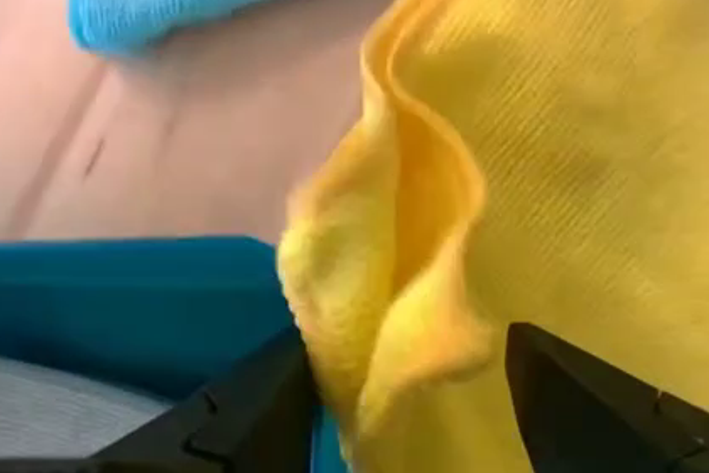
**In the direction the gripper is pointing, how far off is the cloth at (611,174)? A rough figure will do.**
~46 mm.

**What's the horizontal offset of the cloth at (611,174) from the tool tip in this view? A rough figure will do.**
Right by 53 mm.

